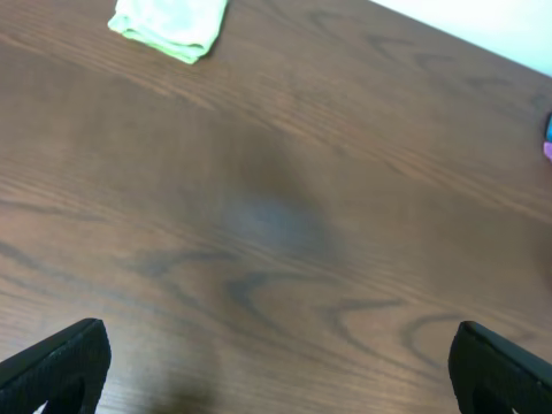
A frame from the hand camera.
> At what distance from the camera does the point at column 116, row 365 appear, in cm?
34.9 centimeters.
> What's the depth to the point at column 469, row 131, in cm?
60.9 centimeters.
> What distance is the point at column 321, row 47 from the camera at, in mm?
590 millimeters.
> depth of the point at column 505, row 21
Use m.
0.674 meters.
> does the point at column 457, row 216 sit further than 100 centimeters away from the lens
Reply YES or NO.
NO.
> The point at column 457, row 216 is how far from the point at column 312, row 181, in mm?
221 millimeters.
